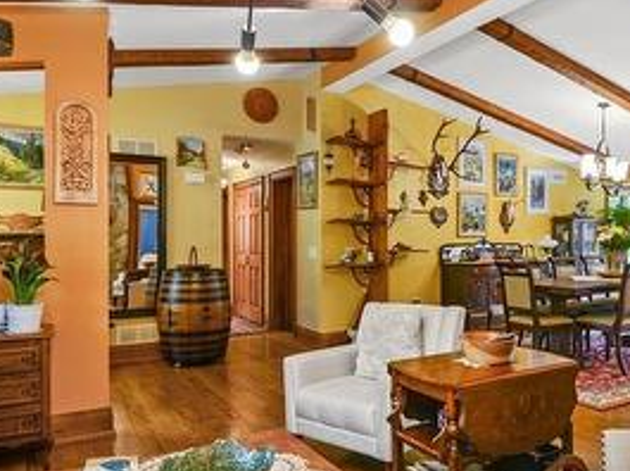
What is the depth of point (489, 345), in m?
2.41
